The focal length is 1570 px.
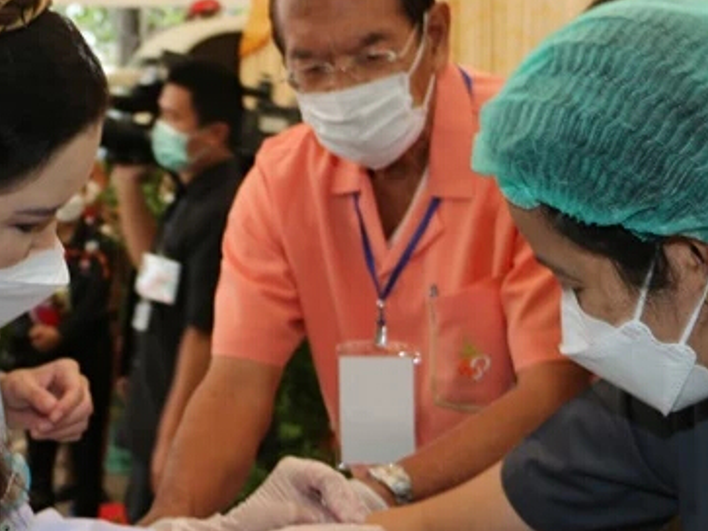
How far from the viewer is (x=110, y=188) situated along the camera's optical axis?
767 centimetres

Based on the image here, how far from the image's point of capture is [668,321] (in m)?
1.52

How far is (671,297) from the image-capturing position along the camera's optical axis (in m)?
1.51

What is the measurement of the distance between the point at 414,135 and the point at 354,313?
1.05ft

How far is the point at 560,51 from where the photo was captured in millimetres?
1441

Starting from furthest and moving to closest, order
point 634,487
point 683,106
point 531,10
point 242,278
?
point 531,10
point 242,278
point 634,487
point 683,106

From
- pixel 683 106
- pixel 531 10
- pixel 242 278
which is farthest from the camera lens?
pixel 531 10

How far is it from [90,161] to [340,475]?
0.74 meters

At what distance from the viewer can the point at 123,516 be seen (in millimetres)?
4977

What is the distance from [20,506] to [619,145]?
824mm

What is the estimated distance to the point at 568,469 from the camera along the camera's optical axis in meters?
1.87

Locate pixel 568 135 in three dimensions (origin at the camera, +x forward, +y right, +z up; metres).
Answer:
(1.40, 0.19, 0.11)

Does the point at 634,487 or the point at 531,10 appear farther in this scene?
the point at 531,10

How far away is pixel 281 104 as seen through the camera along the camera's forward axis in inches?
218

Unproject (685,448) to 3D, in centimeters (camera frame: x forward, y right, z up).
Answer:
(178, 37, -20)

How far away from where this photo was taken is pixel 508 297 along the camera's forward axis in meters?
2.51

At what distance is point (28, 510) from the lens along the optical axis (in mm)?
1822

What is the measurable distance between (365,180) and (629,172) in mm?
1365

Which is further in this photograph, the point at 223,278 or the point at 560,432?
the point at 223,278

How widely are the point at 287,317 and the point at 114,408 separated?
474 cm

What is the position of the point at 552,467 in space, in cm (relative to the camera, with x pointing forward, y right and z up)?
(189, 24, -24)

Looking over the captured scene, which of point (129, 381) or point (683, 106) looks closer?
point (683, 106)

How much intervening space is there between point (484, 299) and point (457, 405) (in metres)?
0.18
